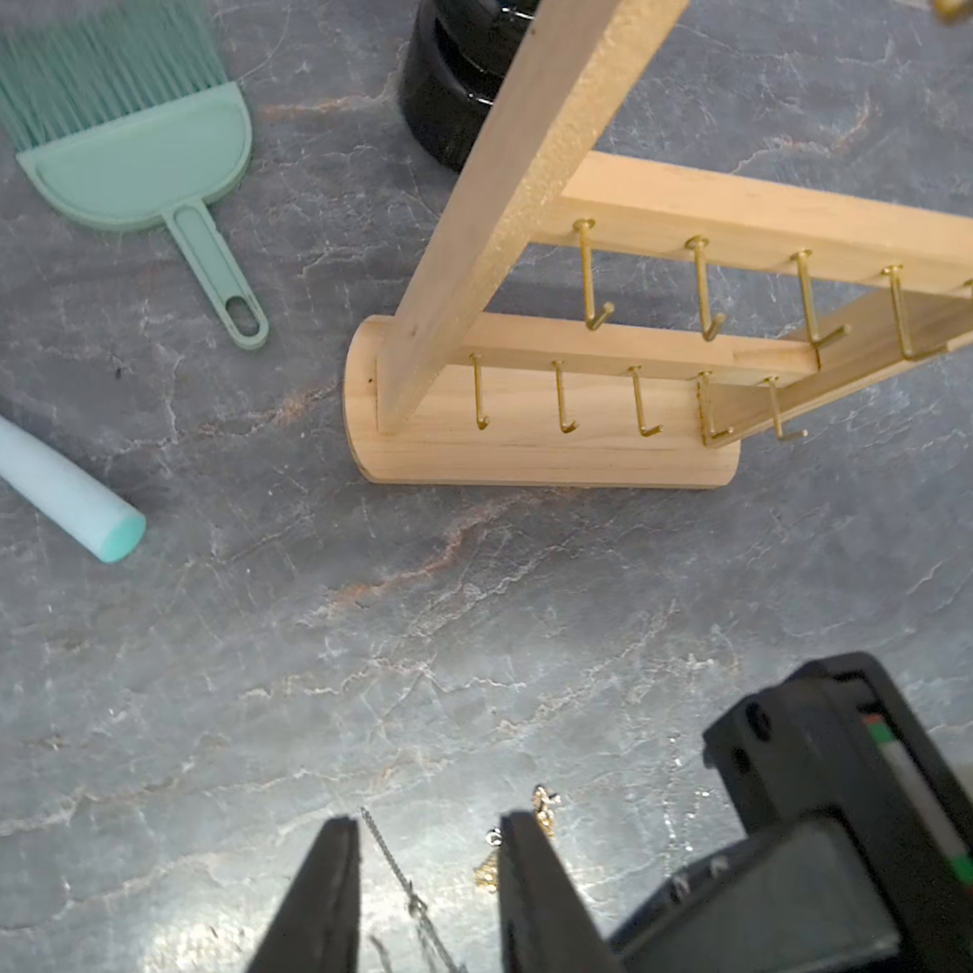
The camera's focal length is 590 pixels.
Operator: How far is the green brush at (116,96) laterally from where the fingertips are?
Robot: left: 162 millimetres
Operator: How far does the hand need to go straight ahead to be even with the green brush?
Robot: about 315 millimetres
Operator: In the gripper's camera frame: up or down to point at the green brush?
Robot: up
